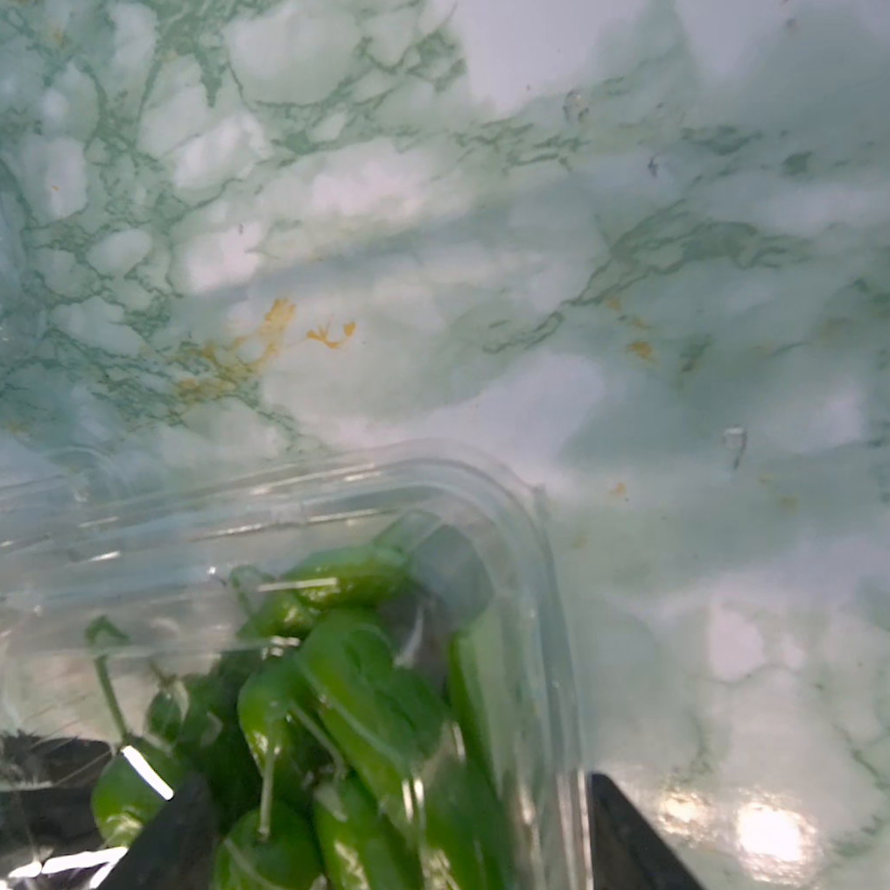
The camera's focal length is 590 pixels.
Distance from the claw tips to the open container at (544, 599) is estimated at 6 centimetres.
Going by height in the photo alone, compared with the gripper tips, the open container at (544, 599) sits higher.
